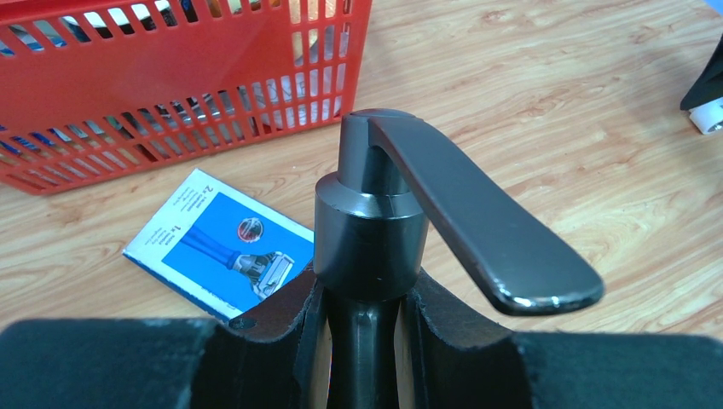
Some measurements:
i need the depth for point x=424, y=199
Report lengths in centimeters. 6.3 cm
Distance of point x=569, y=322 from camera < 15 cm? no
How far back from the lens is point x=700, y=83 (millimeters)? 437 mm
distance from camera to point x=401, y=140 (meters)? 0.077 m
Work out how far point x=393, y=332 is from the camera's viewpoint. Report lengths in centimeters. 10.7 cm
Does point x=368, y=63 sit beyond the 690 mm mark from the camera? no
